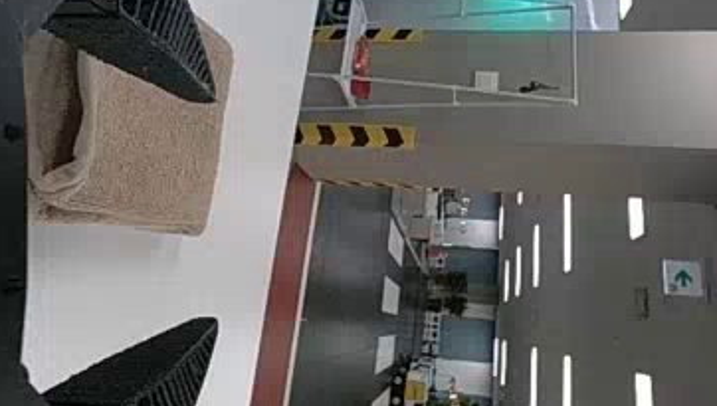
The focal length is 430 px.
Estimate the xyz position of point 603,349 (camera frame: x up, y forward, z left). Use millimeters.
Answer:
(-1628, 4550, -2712)

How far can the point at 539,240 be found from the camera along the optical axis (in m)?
8.052

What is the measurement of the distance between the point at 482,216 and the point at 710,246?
10257 millimetres

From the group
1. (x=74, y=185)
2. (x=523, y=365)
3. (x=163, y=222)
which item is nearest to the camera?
(x=74, y=185)

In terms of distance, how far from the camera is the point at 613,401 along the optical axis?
4157 mm

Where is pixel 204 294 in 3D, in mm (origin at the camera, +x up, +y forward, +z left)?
(-96, 461, 160)

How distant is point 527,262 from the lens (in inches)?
370.18

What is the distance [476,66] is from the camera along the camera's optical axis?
2.364m

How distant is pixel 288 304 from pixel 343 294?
4.650ft

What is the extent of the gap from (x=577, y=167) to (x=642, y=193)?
621 millimetres

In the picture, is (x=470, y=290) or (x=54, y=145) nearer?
(x=54, y=145)

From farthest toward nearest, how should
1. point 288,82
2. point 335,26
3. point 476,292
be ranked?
point 476,292
point 335,26
point 288,82

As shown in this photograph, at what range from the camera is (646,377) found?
344.9 centimetres

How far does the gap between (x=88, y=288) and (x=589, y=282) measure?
5.857m

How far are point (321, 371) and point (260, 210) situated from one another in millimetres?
3477

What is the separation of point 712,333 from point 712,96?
159.0 centimetres

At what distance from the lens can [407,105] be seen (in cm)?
224.4

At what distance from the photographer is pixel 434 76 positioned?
7.906ft

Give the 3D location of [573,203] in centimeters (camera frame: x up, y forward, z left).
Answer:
(-0.1, 629.5, -325.7)

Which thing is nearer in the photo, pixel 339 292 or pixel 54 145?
pixel 54 145

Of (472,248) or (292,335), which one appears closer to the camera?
(292,335)

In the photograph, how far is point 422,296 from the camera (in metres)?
12.498

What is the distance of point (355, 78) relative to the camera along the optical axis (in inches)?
81.59
